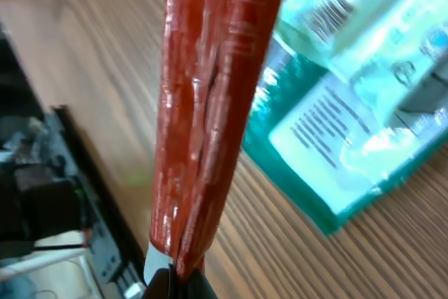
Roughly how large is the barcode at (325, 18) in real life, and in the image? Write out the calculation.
Actual size ≈ 1.7 cm
Edge pixels: (313, 32), (344, 0)
Size in pixels = √((344 - 313)² + (32 - 0)²) = 45 px
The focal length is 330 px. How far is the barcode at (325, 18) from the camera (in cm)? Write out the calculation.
Depth = focal length × actual size / size in pixels = 330 × 1.7 / 45 = 12.5 cm
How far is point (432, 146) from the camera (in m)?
0.142
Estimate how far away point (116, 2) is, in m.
0.333
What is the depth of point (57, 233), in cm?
35.3
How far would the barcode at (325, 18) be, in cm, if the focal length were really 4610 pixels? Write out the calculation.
Depth = focal length × actual size / size in pixels = 4610 × 1.7 / 45 = 174.2 cm
